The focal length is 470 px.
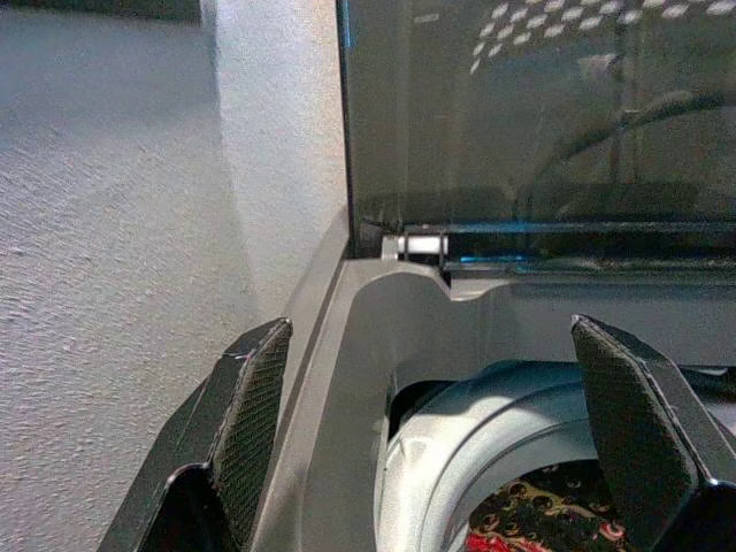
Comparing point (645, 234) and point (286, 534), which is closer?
point (286, 534)

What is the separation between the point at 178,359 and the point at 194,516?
0.340 meters

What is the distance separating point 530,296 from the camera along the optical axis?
293 millimetres

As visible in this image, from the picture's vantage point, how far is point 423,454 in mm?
327

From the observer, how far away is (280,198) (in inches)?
19.91

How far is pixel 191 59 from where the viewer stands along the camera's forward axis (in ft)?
1.335

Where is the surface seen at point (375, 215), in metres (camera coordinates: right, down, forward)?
(0.003, -0.036, 0.300)

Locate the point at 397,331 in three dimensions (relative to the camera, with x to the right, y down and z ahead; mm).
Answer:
(15, 35, 274)

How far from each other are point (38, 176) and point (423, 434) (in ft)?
0.941

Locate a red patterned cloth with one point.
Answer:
[524, 523]

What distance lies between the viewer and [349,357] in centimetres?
21.5

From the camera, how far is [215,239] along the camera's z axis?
0.456m

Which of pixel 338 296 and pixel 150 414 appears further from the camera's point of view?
pixel 150 414

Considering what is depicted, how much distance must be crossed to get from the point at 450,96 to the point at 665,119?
0.123 metres

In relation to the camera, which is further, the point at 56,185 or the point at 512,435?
the point at 512,435

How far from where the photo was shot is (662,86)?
0.256 meters

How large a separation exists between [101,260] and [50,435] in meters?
0.105

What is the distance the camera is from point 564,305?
295 millimetres
